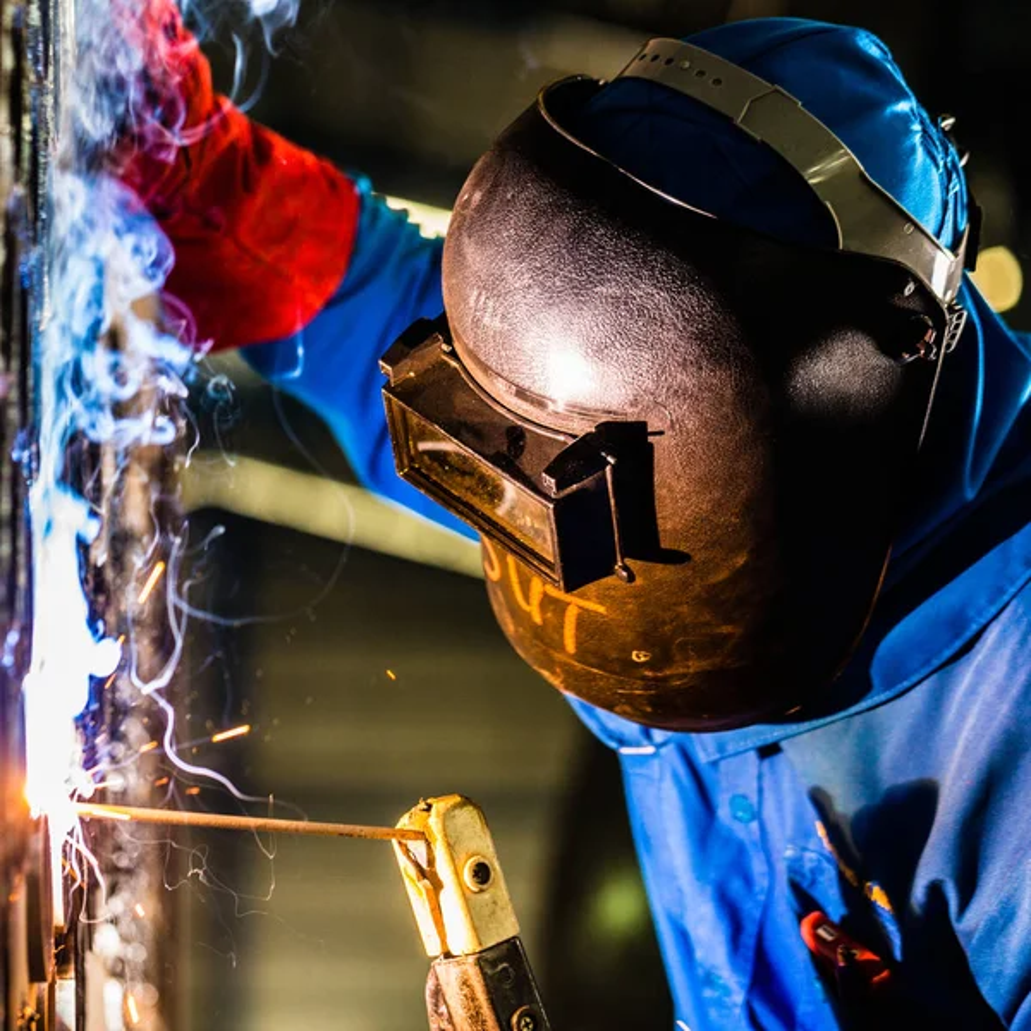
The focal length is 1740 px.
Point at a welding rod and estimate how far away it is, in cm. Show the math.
Position in the image: (246, 823)
Edge pixels: (74, 806), (425, 837)
Size in the image = sqrt((425 - 74)^2 + (837 - 806)^2) = 352 px
True size ≈ 15.4 cm
Distance = focal length * true size / size in the image = 1740 * 15.4 / 352 = 76.1 cm
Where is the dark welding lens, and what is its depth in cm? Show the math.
Position in the image: (500, 463)
Edge pixels: (384, 359), (614, 566)
Size in the image = sqrt((614 - 384)^2 + (566 - 359)^2) = 309 px
True size ≈ 13.9 cm
Distance = focal length * true size / size in the image = 1740 * 13.9 / 309 = 78.3 cm
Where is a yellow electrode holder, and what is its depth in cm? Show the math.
Position in the image: (454, 878)
Edge pixels: (433, 799), (475, 952)
Size in the image = sqrt((475 - 433)^2 + (952 - 799)^2) = 159 px
True size ≈ 7.2 cm
Distance = focal length * true size / size in the image = 1740 * 7.2 / 159 = 78.8 cm
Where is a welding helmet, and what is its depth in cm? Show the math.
Position in the image: (677, 406)
Edge pixels: (657, 40), (693, 725)
Size in the image = sqrt((693 - 657)^2 + (725 - 40)^2) = 686 px
True size ≈ 30.5 cm
Distance = focal length * true size / size in the image = 1740 * 30.5 / 686 = 77.4 cm
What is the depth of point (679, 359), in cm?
74.8
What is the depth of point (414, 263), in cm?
107.5
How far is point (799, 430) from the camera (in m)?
0.765
